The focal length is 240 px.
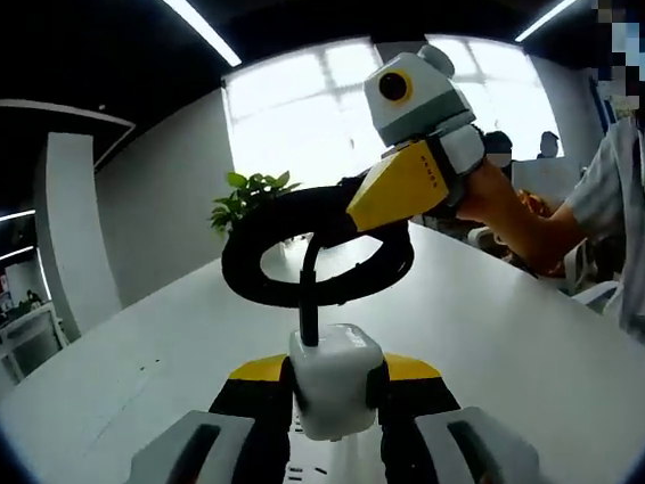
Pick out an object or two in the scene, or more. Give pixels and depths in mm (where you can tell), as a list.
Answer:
- white desk (500, 334): 188 mm
- white power strip (320, 478)
- potted plant (252, 196): 858 mm
- white cube charger (337, 377): 81 mm

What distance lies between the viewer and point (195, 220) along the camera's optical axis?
7.564 feet

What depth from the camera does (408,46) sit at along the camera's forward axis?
6.242 feet

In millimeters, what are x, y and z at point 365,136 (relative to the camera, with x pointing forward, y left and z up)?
(2196, -415, 1046)

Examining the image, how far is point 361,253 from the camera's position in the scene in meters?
0.70

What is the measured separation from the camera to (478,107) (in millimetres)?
1926

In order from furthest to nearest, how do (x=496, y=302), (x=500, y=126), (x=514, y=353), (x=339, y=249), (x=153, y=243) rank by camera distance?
(x=153, y=243)
(x=500, y=126)
(x=339, y=249)
(x=496, y=302)
(x=514, y=353)

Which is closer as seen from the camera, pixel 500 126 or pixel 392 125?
pixel 392 125

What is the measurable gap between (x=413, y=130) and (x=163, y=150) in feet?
9.72

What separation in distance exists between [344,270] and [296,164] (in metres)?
1.93

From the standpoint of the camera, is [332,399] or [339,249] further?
[339,249]

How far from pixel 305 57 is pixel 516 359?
2859mm

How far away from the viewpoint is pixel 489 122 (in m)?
1.94

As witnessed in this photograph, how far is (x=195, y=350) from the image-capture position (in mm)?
321

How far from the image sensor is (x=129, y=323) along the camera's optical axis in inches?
20.03

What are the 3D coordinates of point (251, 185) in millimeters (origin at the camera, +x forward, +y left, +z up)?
(864, 268, 214)

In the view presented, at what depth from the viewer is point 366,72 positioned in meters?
2.07

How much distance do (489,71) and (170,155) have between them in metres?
3.87
